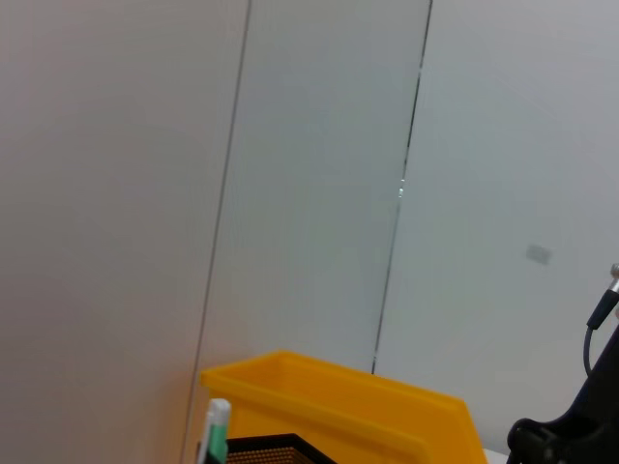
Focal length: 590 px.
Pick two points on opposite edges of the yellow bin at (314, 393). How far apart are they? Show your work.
Real size ≈ 24.0 cm
Opposite edges: (201, 380), (480, 448)
Size in the image = √((480 − 201)² + (448 − 380)²) = 287 px
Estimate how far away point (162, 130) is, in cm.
45.4
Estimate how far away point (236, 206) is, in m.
0.545
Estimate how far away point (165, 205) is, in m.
0.469
